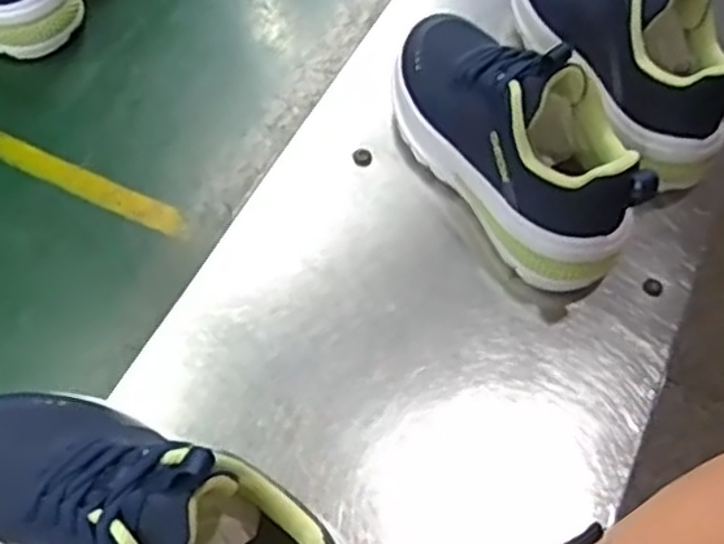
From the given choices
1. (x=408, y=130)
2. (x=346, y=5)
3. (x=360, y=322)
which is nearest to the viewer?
(x=360, y=322)

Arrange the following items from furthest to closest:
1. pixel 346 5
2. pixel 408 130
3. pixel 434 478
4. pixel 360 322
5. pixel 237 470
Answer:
pixel 346 5
pixel 408 130
pixel 360 322
pixel 434 478
pixel 237 470

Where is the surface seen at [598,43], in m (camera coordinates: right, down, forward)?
(0.145, -0.139, 0.515)

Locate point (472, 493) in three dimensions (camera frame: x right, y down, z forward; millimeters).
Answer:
(56, 113, 420)

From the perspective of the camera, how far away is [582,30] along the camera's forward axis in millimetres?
526

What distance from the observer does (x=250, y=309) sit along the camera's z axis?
46.8 centimetres

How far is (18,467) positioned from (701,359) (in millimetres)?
1159

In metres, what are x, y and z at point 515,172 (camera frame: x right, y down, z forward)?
(0.084, -0.054, 0.459)

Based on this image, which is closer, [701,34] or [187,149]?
[701,34]

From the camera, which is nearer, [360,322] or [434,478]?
[434,478]

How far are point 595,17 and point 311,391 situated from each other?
11.18 inches

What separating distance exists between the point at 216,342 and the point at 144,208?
0.133 meters

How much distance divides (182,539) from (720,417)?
1.231 metres

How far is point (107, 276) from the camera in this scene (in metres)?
0.525

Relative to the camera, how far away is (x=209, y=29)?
62.6cm

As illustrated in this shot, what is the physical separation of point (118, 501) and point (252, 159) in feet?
0.976

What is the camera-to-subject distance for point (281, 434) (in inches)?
17.15

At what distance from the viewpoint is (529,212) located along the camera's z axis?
465 millimetres

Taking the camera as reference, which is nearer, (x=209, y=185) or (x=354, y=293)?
(x=354, y=293)

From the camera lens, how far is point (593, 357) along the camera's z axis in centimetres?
46.8

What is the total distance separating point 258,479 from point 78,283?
235mm

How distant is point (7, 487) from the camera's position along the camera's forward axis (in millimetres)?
357

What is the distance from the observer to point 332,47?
62.0 centimetres
